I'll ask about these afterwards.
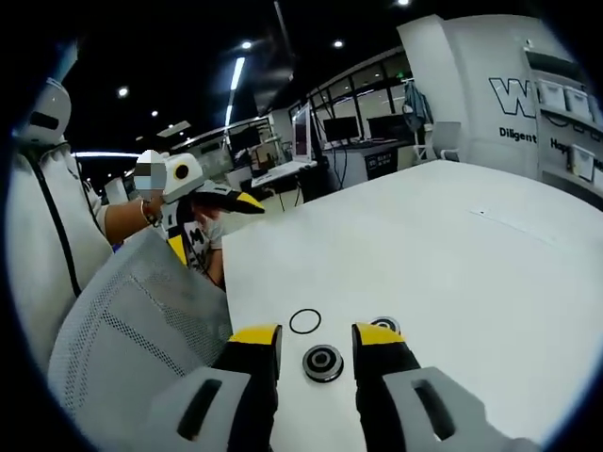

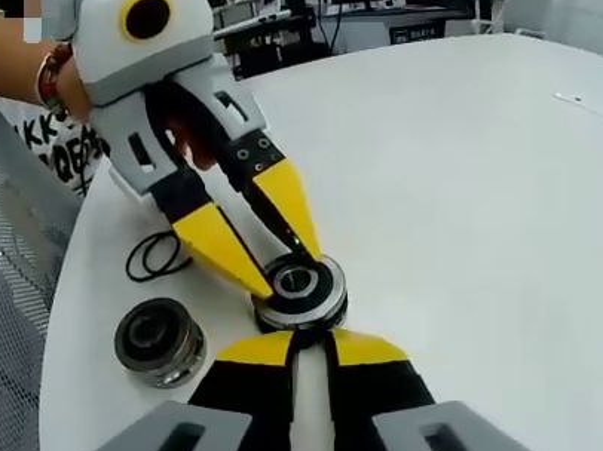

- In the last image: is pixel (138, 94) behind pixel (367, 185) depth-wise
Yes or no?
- no
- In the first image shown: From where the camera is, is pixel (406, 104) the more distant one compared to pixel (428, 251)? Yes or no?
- yes
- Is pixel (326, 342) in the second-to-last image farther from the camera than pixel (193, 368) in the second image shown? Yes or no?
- yes
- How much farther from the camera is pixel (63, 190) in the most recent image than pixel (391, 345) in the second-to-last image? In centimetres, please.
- 19.4 cm
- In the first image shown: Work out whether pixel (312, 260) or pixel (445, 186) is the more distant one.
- pixel (445, 186)
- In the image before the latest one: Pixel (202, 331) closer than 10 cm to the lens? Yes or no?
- no
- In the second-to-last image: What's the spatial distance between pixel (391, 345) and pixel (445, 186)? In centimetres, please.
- ~66.7 cm
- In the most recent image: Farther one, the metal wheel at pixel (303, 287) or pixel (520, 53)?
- pixel (520, 53)
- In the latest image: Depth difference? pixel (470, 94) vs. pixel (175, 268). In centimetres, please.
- ~14.1 cm
